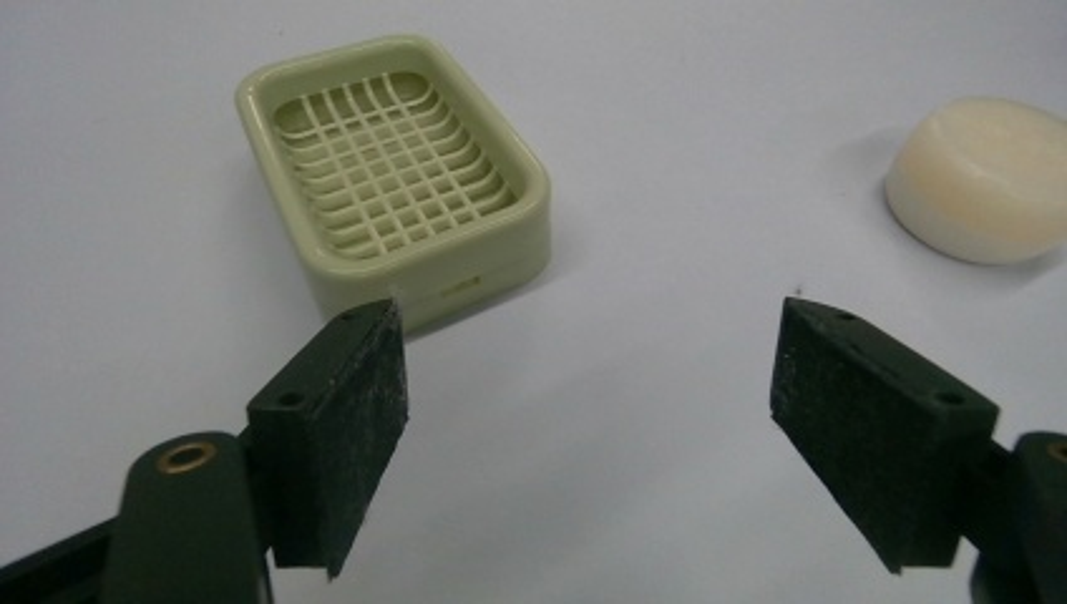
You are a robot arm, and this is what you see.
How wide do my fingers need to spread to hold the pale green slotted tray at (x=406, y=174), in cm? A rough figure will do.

That'd be about 8cm.

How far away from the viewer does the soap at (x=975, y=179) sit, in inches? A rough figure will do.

Estimated at 8in.

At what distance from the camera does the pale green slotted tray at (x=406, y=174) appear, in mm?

Its depth is about 205mm.

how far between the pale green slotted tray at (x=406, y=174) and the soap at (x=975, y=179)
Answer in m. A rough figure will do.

Just about 0.20m.

